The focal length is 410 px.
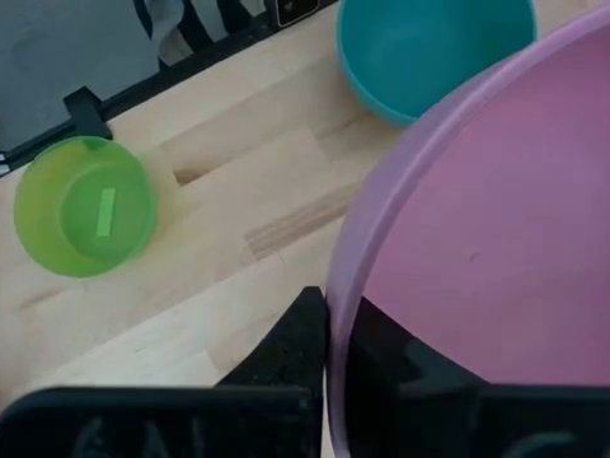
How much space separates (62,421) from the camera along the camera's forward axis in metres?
0.034

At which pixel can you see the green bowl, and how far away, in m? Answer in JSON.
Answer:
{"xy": [85, 208], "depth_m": 0.372}

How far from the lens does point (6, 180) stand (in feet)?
1.241

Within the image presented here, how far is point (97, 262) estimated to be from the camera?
0.362m

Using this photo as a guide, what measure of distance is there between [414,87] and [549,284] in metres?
0.276

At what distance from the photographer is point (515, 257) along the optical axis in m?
0.139

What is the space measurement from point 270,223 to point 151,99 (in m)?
0.166

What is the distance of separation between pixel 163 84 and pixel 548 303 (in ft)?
1.209

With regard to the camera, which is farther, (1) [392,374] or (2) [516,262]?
(2) [516,262]

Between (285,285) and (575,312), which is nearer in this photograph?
(575,312)

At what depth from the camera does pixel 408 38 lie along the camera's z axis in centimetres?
38.1

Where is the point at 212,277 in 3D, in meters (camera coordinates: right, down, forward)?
(-0.084, 0.044, 0.368)

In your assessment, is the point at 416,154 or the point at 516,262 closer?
the point at 416,154

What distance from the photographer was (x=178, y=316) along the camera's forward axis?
36.4 centimetres

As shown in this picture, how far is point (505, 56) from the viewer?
1.122ft

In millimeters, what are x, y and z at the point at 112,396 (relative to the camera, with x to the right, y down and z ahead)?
(-16, 14, 34)

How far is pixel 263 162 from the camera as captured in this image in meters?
0.381

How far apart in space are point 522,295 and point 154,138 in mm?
341
